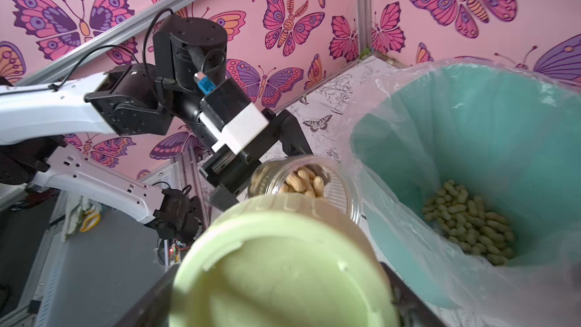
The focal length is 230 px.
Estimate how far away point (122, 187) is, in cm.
43.3
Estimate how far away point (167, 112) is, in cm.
26.7
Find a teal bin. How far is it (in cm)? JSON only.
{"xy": [492, 129], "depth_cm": 31.0}
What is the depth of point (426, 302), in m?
0.370
